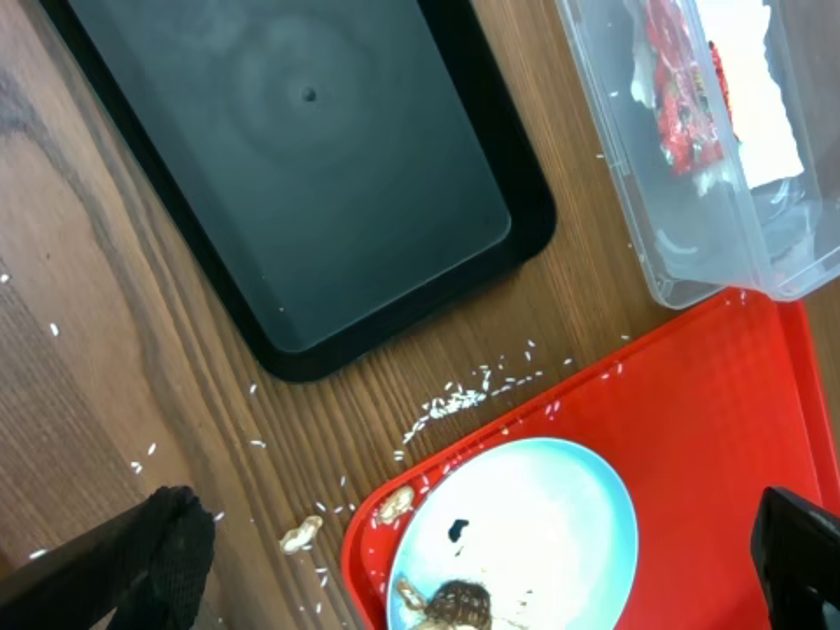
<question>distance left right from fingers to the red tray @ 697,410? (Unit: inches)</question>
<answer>6.7 in to the right</answer>
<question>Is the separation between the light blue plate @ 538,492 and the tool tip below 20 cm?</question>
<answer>nope</answer>
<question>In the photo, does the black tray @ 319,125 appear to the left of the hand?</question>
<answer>yep</answer>
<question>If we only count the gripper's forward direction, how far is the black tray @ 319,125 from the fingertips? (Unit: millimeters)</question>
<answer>260 mm</answer>
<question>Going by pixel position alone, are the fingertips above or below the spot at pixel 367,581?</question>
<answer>above</answer>
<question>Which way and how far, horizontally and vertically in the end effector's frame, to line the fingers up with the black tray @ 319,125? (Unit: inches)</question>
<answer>3.6 in to the left / 1.1 in up</answer>
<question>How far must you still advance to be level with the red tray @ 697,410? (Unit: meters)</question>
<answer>0.299 m</answer>
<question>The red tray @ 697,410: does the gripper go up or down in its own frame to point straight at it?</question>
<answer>down</answer>
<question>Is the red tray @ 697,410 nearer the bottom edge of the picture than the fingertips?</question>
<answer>nope</answer>
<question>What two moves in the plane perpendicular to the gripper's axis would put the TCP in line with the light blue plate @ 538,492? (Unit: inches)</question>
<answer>1.5 in to the right / 8.1 in down</answer>
